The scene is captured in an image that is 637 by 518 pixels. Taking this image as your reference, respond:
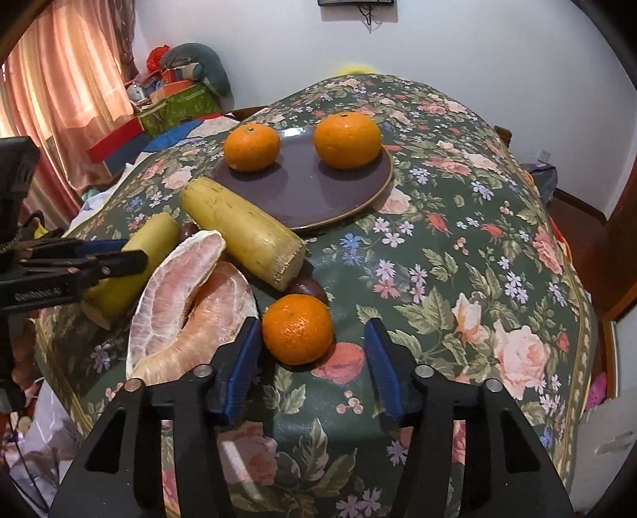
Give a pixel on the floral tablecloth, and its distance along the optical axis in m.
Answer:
(458, 259), 0.163 m

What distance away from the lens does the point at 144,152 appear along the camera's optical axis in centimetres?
79.8

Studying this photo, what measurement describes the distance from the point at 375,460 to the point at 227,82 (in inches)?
72.65

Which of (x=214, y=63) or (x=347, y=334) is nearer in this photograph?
(x=347, y=334)

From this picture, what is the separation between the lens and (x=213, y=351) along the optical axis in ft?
0.37

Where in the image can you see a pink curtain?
[60,92]

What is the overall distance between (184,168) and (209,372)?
1.018 ft

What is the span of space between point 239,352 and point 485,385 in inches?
3.54

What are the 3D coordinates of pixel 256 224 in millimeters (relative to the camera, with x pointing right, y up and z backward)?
(-33, 24, -143)

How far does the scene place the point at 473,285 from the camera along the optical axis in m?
0.15

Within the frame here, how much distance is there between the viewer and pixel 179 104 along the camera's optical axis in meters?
1.14

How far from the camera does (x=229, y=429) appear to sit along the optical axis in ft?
0.33

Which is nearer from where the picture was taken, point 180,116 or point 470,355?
point 470,355

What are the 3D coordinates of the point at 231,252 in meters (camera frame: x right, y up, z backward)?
(-0.048, 0.008, -0.145)

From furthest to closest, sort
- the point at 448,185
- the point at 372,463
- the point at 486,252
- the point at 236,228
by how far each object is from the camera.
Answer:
1. the point at 448,185
2. the point at 486,252
3. the point at 236,228
4. the point at 372,463

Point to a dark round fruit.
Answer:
(309,289)

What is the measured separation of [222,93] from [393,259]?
1.79 m

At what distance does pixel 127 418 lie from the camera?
0.151ft

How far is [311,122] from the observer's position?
15.54 inches

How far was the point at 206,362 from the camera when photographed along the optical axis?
0.11 m

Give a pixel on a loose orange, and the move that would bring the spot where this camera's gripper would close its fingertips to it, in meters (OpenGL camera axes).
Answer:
(297, 329), offset (-0.007, 0.007, 0.019)
